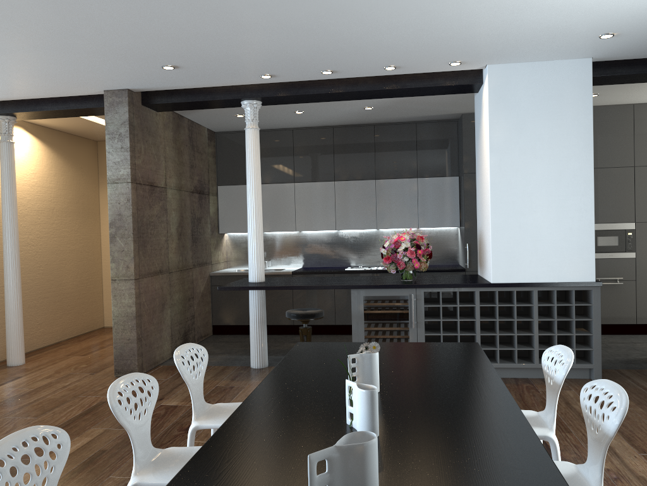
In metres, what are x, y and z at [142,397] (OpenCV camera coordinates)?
(-0.85, 0.72, 2.63)

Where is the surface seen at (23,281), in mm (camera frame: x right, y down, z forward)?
(-3841, 498, 7178)

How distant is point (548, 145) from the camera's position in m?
5.23

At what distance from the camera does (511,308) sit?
5.55 metres

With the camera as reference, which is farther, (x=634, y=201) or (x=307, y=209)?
(x=307, y=209)

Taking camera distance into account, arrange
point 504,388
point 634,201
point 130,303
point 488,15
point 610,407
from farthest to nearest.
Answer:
point 634,201, point 130,303, point 488,15, point 504,388, point 610,407

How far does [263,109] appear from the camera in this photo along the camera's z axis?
6.95 metres

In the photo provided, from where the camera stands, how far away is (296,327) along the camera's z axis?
7.95 meters

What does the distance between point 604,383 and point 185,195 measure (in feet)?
19.2

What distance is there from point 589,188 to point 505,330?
1.56 meters

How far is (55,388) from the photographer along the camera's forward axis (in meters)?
5.53

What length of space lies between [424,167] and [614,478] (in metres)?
5.36

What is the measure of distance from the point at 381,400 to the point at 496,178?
3.39 metres

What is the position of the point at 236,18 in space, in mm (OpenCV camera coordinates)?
(-614, -1583, 3960)

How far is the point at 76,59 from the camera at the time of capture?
477 cm

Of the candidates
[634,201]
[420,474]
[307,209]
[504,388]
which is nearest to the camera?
[420,474]

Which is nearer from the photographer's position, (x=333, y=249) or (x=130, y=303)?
(x=130, y=303)

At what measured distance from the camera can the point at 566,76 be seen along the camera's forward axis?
5183 mm

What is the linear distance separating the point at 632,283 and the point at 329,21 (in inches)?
217

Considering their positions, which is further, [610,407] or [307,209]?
[307,209]

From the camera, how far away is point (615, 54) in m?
5.05

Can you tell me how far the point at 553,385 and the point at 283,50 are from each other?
3.32 metres

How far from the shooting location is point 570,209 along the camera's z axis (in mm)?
5213
